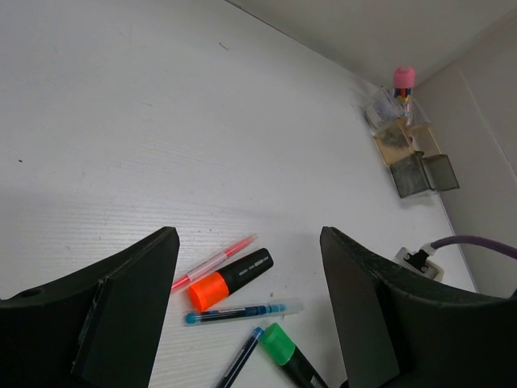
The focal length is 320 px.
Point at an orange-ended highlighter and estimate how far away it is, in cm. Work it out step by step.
Location: (220, 284)
Edges: (224, 266), (237, 289)
Apparent size = √((237 - 224)² + (289 - 266)²) = 26 px
Physical size ≈ 2.6 cm
Depth = focal length × physical size / apparent size = 320 × 2.6 / 26 = 32.0 cm
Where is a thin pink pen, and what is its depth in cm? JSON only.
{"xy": [205, 267], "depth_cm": 30.4}
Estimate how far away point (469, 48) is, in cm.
76.6
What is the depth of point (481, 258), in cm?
72.4
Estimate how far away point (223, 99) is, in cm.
42.7
